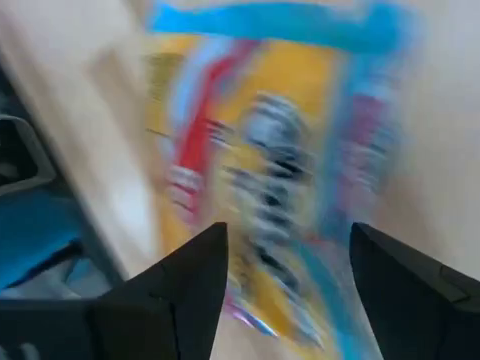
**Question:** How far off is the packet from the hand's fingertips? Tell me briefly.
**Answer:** 3.8 centimetres.

